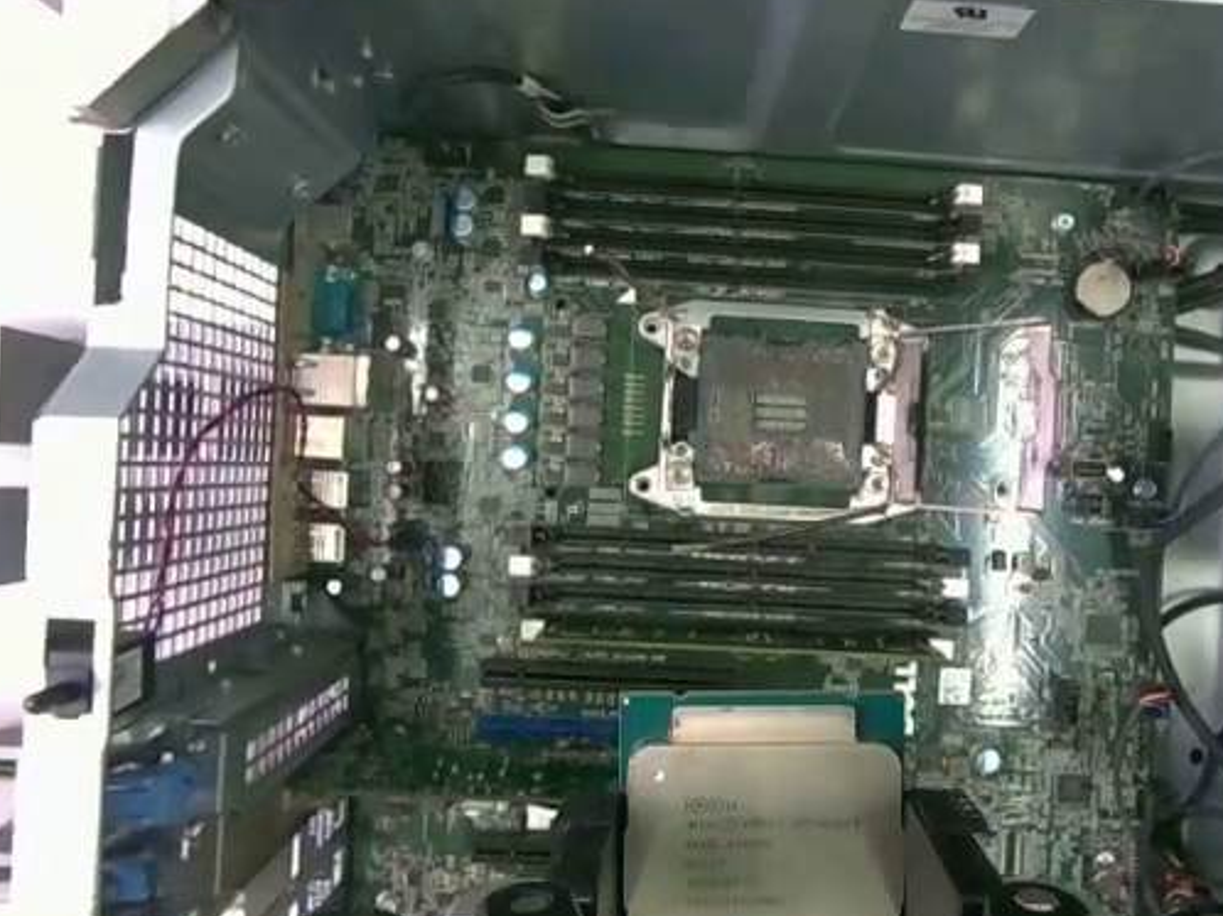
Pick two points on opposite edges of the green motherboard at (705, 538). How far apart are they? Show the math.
True span ~ 28.2 cm
Opposite edges: (346, 534), (1132, 544)
Span in pixels = sqrt((1132 - 346)**2 + (544 - 534)**2) = 786 px
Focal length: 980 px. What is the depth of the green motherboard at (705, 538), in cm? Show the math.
Distance = focal length * true span / span in pixels = 980 * 28.2 / 786 = 35.2 cm
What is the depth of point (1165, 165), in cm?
33.7
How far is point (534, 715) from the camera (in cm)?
34.3
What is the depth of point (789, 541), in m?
0.347
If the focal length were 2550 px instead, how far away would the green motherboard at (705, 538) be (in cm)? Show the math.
Distance = focal length * true span / span in pixels = 2550 * 28.2 / 786 = 91.5 cm
